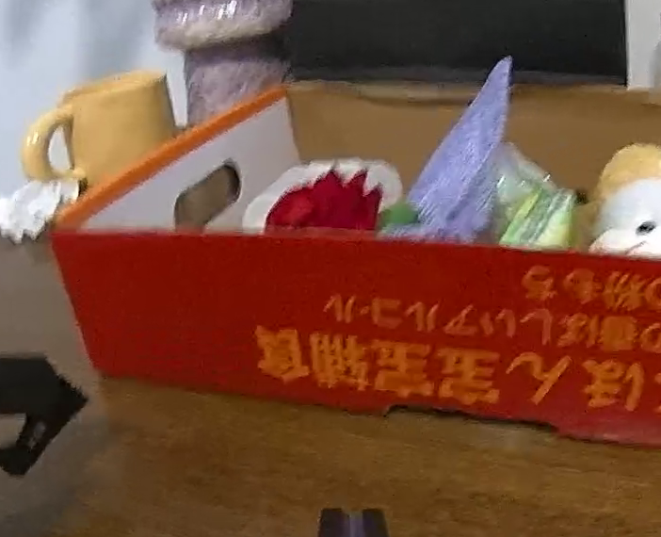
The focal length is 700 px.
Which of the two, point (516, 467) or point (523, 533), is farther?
point (516, 467)

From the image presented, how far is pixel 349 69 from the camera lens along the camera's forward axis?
53.6 cm

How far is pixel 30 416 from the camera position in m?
0.202

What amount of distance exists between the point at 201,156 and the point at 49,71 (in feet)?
1.860

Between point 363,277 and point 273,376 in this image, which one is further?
point 273,376

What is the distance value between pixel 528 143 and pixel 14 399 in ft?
1.046

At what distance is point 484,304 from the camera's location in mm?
204

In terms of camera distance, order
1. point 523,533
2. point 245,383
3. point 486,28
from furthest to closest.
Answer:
1. point 486,28
2. point 245,383
3. point 523,533

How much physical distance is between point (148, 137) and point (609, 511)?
1.523 ft

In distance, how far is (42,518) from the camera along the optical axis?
0.214m

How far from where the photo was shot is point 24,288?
1.288 ft

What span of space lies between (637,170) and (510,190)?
0.060 m

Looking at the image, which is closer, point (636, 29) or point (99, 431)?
point (99, 431)

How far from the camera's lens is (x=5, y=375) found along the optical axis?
18.3cm

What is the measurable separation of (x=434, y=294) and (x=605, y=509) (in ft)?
0.273

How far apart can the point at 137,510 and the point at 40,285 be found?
219mm

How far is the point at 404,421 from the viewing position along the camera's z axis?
9.39 inches

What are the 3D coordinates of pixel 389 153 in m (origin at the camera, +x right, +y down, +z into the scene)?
(0.037, -0.073, 0.437)

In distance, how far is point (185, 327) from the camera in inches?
9.99

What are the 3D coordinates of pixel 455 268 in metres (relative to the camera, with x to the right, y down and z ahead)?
(0.036, 0.000, 0.201)

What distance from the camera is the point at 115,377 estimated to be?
0.938ft

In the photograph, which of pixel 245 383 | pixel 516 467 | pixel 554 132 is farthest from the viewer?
pixel 554 132

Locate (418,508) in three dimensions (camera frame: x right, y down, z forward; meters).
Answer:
(0.026, 0.071, 0.200)
